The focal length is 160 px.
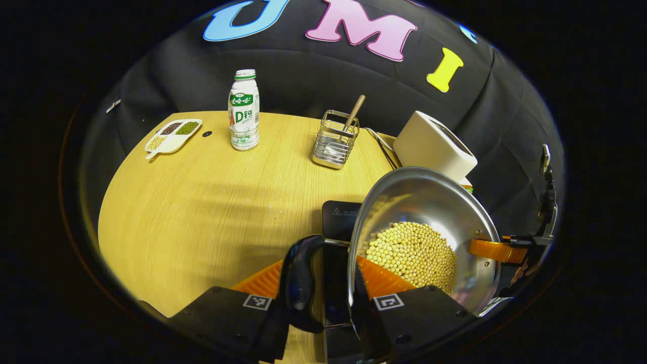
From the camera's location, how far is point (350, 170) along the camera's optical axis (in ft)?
1.20

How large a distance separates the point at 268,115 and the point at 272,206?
1.280ft

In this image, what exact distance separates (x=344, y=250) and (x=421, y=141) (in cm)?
35.2

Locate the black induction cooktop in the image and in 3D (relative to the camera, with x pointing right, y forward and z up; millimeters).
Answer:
(339, 212), at (23, 218, -42)

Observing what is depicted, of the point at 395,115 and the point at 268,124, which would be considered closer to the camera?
the point at 268,124

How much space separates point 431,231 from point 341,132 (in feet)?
0.81

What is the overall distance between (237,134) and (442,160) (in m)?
0.44

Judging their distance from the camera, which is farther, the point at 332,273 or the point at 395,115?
the point at 395,115

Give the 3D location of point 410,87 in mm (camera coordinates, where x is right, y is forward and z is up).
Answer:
(360, 475, 459)

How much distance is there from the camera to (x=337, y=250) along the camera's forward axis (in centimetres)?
16.5

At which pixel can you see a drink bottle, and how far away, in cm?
(244, 111), 25.5 cm

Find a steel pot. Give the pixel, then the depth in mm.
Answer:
[429,202], 213 mm

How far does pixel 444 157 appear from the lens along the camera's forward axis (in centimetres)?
26.9

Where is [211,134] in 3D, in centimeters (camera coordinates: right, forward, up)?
(-30.8, 34.8, 15.9)

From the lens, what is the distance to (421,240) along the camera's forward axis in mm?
189

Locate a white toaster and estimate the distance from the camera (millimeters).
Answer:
[434,144], 294 millimeters

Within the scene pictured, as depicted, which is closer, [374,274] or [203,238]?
[374,274]

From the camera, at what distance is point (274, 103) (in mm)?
503

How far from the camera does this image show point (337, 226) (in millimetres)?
201

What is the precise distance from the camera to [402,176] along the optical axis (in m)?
0.18

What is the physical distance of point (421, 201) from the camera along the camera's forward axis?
0.700 ft

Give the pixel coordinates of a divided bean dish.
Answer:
[173, 135]
